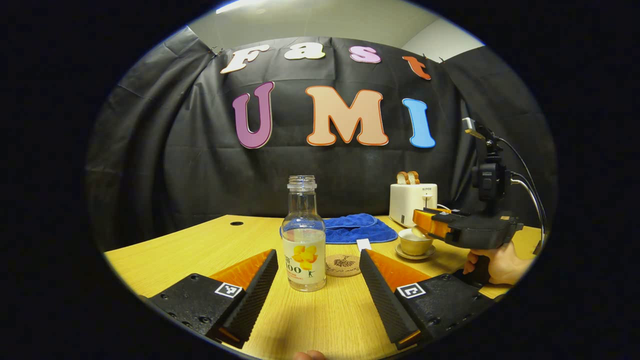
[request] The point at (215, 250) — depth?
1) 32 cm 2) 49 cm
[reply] 1) 32 cm
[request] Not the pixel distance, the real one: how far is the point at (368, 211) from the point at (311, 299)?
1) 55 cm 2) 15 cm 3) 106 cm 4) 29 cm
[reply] 1) 55 cm
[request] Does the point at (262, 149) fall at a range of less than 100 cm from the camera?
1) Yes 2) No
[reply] 1) Yes
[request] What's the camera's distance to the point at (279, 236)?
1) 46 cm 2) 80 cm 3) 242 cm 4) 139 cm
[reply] 1) 46 cm
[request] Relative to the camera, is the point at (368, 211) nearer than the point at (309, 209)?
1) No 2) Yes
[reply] 1) No
